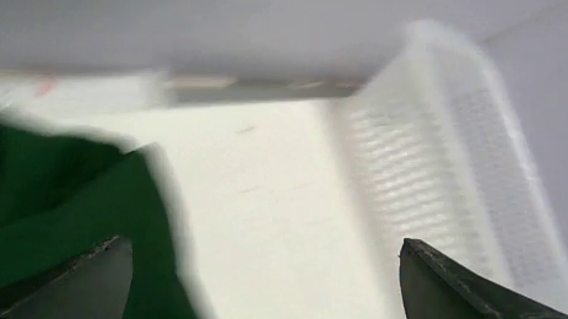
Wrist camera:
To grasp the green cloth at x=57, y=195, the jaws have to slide left.
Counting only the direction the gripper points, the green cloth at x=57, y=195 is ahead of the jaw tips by 2.7 inches.
